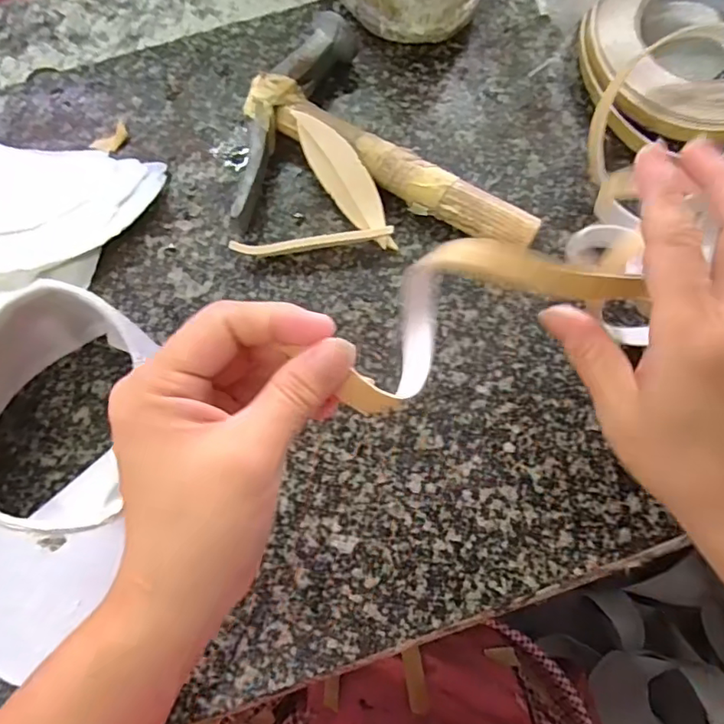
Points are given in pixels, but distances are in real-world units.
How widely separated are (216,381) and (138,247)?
0.505 feet

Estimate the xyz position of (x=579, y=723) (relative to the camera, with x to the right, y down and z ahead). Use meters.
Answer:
(0.168, 0.279, 0.415)

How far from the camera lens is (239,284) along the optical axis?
308 mm

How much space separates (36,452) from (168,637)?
16.6 cm

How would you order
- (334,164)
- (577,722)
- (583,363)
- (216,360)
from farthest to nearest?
(577,722) > (334,164) > (583,363) > (216,360)

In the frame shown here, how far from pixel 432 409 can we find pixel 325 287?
0.299 ft

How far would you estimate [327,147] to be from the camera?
302mm

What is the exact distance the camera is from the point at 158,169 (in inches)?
12.68

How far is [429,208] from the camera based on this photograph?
0.300 meters

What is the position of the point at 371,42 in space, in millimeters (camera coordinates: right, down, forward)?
(6, -207, 348)

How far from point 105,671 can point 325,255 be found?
223 millimetres

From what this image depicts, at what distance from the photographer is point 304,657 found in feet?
0.839

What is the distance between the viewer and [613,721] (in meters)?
0.633

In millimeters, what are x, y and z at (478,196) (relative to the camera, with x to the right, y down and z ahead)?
(64, -91, 297)

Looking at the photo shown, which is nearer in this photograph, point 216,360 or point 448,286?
point 216,360

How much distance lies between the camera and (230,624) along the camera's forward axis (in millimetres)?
260

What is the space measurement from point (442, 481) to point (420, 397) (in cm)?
4.5

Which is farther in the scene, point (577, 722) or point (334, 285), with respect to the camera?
point (577, 722)

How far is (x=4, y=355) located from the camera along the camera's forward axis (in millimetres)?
259

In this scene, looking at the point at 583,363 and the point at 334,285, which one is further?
the point at 334,285

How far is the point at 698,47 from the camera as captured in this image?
14.40 inches

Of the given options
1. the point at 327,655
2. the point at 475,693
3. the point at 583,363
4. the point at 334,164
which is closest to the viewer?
the point at 583,363

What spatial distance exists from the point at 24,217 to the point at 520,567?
1.052ft
